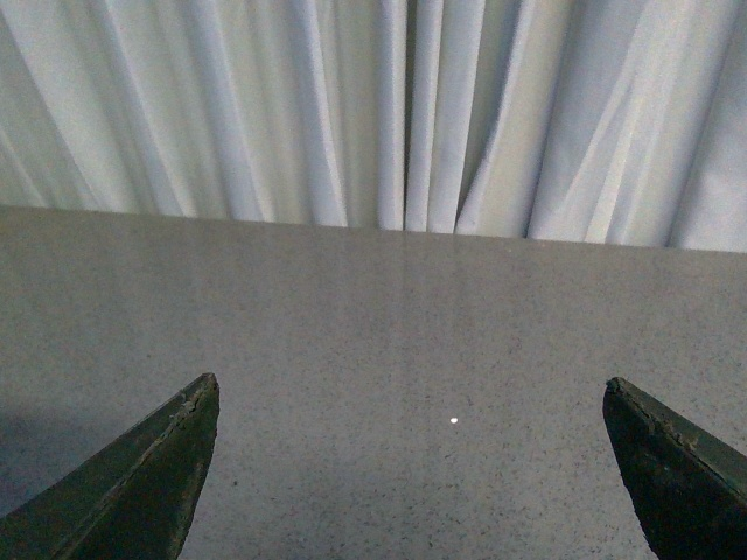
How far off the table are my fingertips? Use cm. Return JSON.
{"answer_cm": 22.5}

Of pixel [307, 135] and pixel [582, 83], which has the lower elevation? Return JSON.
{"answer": "pixel [307, 135]"}

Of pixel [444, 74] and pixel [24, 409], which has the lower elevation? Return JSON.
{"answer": "pixel [24, 409]"}

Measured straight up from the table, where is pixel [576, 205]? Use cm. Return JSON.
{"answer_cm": 6.3}

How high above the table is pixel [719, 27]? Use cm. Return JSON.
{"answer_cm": 25.8}

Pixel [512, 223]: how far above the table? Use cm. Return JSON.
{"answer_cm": 1.9}

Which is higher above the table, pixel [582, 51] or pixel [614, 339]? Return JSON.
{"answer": "pixel [582, 51]"}

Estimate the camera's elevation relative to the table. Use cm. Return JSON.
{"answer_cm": 29.8}

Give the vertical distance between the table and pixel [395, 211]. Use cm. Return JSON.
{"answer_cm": 3.1}

